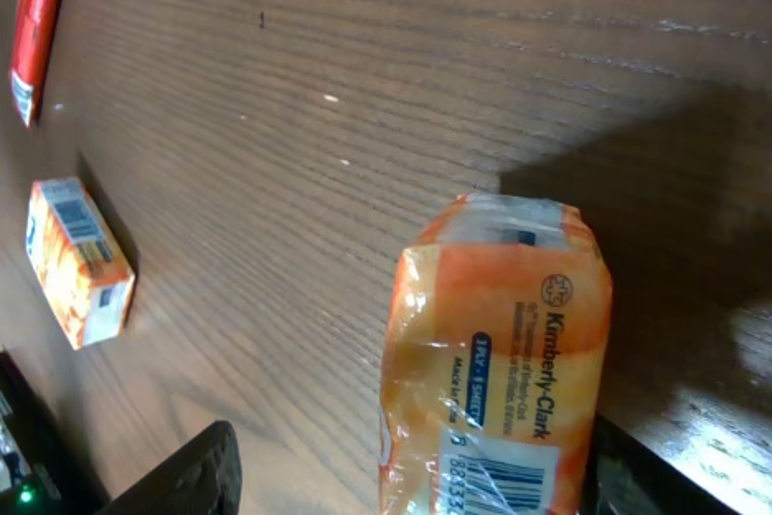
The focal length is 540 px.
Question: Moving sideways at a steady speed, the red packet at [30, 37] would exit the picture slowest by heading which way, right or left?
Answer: right

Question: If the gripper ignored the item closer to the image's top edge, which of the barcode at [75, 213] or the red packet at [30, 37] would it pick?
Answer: the barcode

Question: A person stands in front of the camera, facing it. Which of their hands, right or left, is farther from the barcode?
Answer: left

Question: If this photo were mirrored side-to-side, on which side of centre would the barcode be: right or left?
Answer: right

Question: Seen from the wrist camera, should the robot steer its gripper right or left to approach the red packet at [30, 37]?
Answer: left

